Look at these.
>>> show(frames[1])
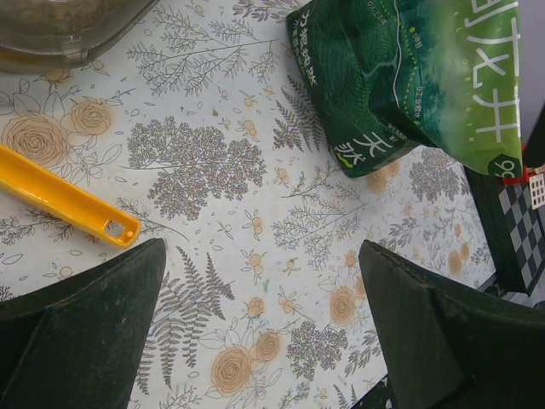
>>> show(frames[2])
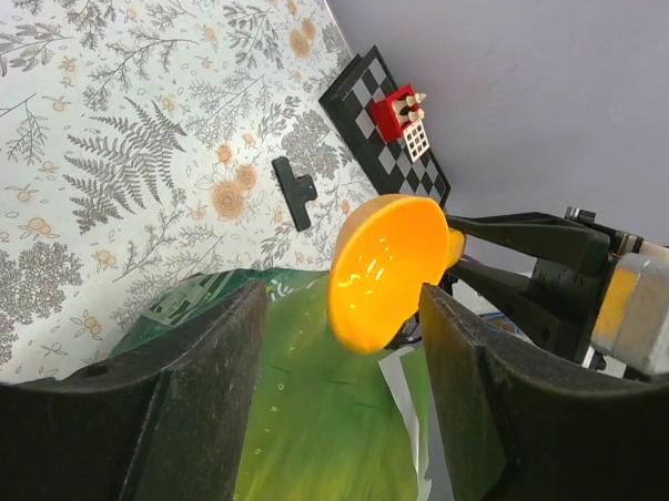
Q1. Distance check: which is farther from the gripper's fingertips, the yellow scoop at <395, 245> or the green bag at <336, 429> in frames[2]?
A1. The green bag.

